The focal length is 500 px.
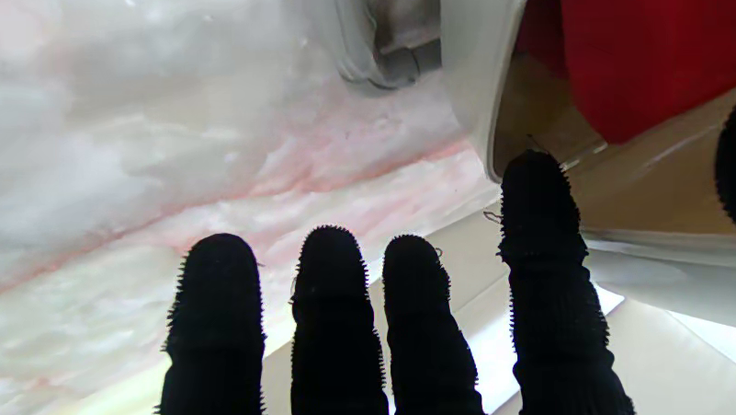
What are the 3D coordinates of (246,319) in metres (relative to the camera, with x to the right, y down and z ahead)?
(-0.024, 0.023, 0.107)

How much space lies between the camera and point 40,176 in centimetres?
19.3

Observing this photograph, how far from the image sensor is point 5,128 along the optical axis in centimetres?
17.0

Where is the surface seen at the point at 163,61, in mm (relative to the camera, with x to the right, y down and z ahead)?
(-65, -47, 175)

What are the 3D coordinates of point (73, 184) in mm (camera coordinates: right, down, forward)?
(-108, -8, 203)

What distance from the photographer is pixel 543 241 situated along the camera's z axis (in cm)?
10.5

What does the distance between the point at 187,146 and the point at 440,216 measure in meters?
0.26

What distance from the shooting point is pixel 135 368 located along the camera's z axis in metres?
0.39

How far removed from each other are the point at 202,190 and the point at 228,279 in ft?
0.47

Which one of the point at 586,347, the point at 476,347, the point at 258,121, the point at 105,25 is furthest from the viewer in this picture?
the point at 476,347

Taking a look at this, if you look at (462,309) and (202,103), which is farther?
(462,309)

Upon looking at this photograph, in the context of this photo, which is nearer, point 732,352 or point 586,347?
point 586,347

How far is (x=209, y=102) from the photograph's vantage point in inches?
7.83

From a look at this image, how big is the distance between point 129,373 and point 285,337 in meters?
0.11

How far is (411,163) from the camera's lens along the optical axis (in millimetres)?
322

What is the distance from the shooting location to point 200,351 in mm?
100

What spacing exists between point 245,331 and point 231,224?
18.2 centimetres

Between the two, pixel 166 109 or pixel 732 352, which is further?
pixel 732 352

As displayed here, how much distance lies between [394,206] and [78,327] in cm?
20.2

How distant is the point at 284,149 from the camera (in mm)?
246

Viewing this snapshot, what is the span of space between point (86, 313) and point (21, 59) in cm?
17.4

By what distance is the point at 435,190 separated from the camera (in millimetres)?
378

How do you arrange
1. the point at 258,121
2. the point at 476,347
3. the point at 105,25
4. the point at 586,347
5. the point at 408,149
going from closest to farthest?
the point at 586,347
the point at 105,25
the point at 258,121
the point at 408,149
the point at 476,347
